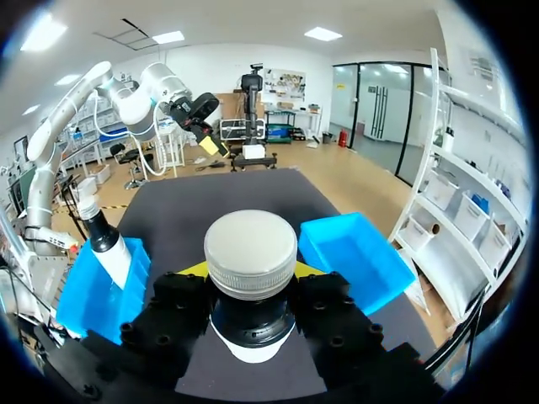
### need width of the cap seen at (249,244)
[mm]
Roughly 39 mm

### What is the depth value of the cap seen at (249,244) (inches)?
Roughly 3.0 in

